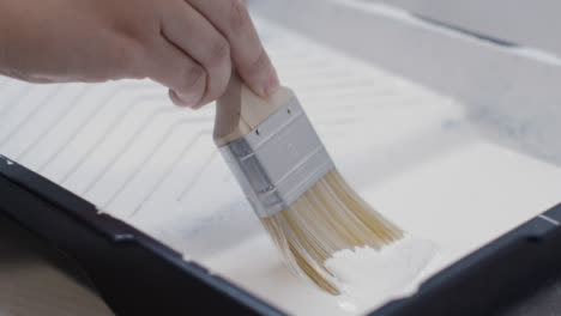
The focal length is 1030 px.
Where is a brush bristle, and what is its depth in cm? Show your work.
Location: (326, 228)
Edges: (276, 243), (380, 214)
Size in the image = sqrt((380 - 276)^2 + (243 - 214)^2) = 108 px
Real size: about 5.3 cm
Depth = focal length * real size / size in the image = 1030 * 5.3 / 108 = 50.5 cm
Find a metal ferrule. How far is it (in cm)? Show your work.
Location: (278, 159)
Edges: (248, 199), (308, 120)
Size in the image = sqrt((308 - 248)^2 + (199 - 120)^2) = 99 px
Real size: about 4.7 cm
Depth = focal length * real size / size in the image = 1030 * 4.7 / 99 = 48.9 cm
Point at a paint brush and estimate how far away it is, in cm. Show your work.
Location: (295, 181)
Edges: (228, 87), (338, 291)
Size in the image = sqrt((338 - 228)^2 + (291 - 87)^2) = 232 px
Real size: about 11.1 cm
Depth = focal length * real size / size in the image = 1030 * 11.1 / 232 = 49.3 cm
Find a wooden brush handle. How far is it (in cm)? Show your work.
Location: (243, 110)
Edges: (215, 127), (285, 87)
Size in the image = sqrt((285 - 215)^2 + (127 - 87)^2) = 81 px
Real size: about 3.9 cm
Depth = focal length * real size / size in the image = 1030 * 3.9 / 81 = 49.6 cm
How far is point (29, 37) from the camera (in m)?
0.443
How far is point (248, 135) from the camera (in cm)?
48.4
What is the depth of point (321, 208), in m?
0.512
